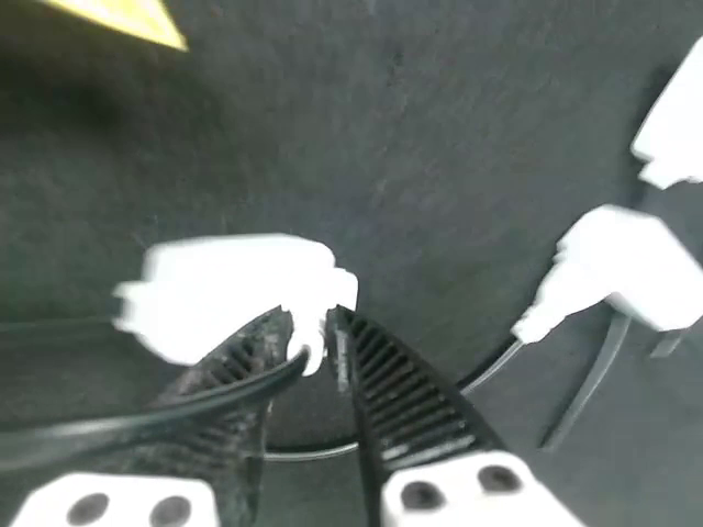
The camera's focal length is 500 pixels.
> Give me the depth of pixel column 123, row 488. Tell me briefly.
Pixel column 123, row 488 sits 7.4 cm from the camera.
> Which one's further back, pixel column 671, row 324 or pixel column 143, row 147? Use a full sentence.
Comparing how far pixel column 671, row 324 and pixel column 143, row 147 are from the camera, the farther is pixel column 671, row 324.
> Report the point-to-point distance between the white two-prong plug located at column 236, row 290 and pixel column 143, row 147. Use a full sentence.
The white two-prong plug located at column 236, row 290 and pixel column 143, row 147 are 4.7 cm apart.
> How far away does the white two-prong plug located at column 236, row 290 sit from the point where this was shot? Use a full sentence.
The distance between the lens and the white two-prong plug located at column 236, row 290 is 14.9 cm.
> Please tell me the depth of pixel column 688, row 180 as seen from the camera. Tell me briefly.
Pixel column 688, row 180 is at a depth of 19.5 cm.
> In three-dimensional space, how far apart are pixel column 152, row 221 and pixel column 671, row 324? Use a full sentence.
From pixel column 152, row 221 to pixel column 671, row 324 it is 18.1 cm.
